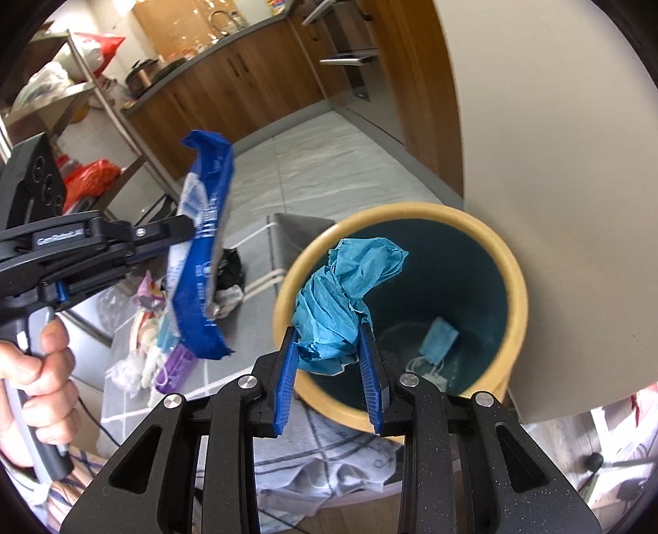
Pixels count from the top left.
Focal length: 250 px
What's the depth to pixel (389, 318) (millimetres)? Roughly 462 millimetres
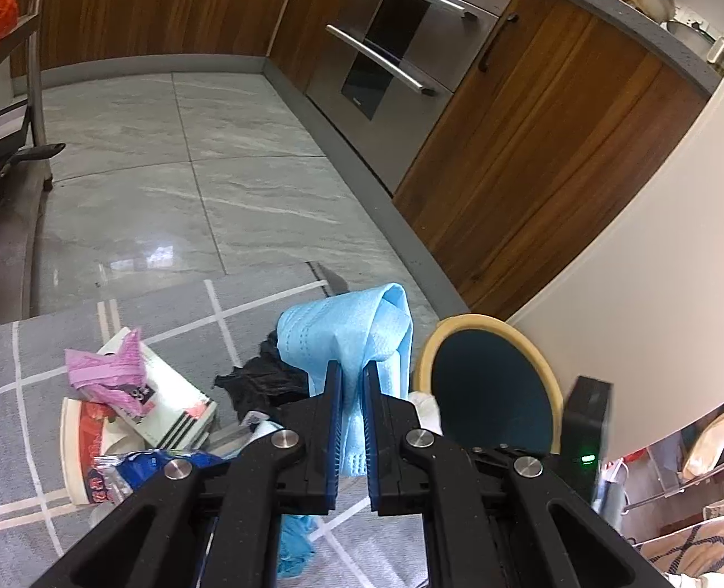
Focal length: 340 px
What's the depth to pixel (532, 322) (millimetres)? Roughly 492 millimetres
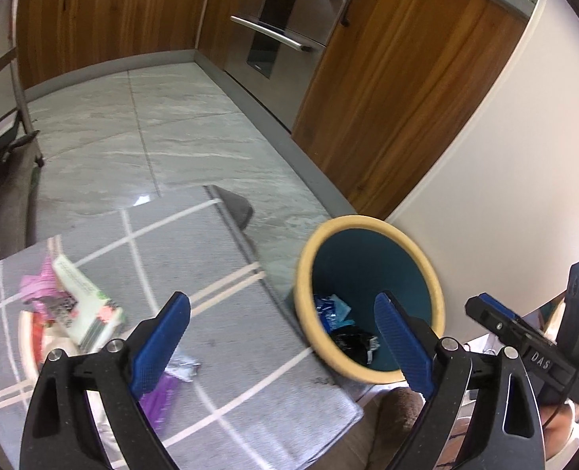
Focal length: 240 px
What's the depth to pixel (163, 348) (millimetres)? Roughly 75 millimetres
